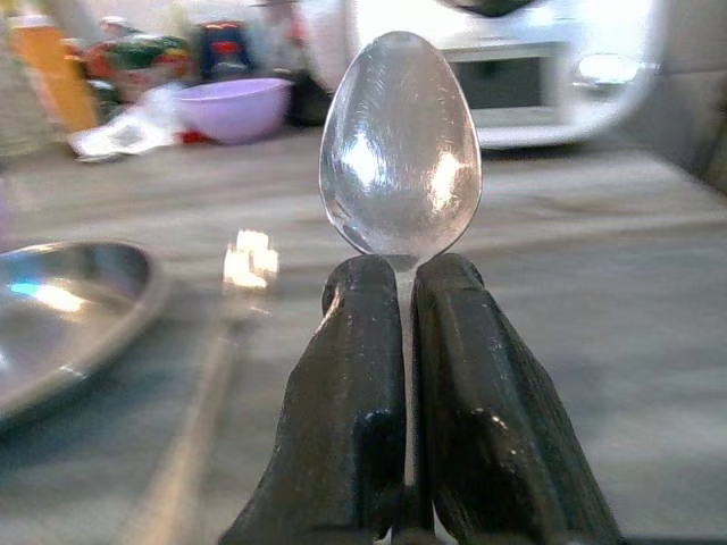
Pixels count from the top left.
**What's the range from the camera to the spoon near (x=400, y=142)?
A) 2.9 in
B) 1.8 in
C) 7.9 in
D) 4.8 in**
D

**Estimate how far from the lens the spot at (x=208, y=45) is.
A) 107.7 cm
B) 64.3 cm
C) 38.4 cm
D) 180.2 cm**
B

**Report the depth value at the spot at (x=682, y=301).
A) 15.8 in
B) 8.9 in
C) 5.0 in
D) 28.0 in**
B

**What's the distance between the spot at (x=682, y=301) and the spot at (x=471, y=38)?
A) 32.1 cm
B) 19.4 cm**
A

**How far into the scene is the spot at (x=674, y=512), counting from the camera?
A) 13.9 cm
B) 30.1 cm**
A

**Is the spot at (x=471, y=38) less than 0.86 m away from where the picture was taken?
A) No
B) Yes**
B

